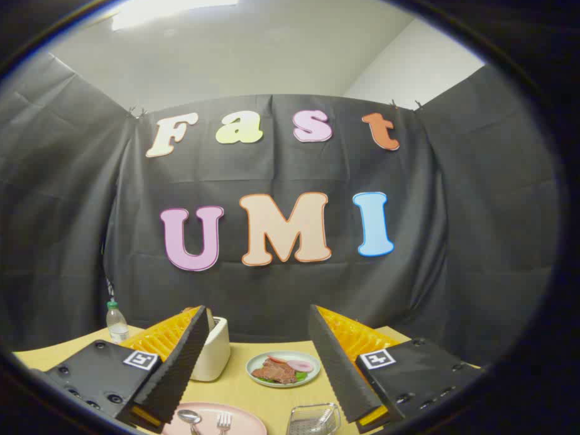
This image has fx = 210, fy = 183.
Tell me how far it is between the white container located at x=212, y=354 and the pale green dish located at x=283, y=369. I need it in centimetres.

~18.9 cm

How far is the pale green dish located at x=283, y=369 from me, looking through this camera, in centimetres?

~39.3 cm

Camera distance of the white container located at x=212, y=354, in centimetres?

~35.8 cm

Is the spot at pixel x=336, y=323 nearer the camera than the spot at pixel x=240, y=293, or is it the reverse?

the spot at pixel x=336, y=323

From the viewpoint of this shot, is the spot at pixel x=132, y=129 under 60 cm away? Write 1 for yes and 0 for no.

0

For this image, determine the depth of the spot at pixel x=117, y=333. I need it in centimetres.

~31.7 cm

